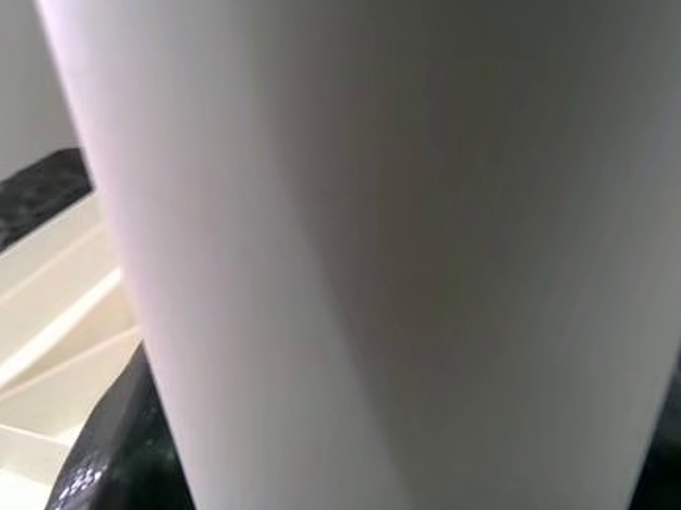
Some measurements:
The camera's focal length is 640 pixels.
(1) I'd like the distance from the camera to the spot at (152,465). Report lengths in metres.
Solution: The spot at (152,465) sits about 0.061 metres away.
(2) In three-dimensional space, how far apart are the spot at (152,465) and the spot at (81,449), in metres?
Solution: Roughly 0.008 metres in a straight line.
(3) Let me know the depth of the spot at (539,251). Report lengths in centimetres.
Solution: About 4.9 centimetres.
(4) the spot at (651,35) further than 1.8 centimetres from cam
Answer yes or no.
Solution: yes
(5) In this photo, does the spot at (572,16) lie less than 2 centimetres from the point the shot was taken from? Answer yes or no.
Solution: no
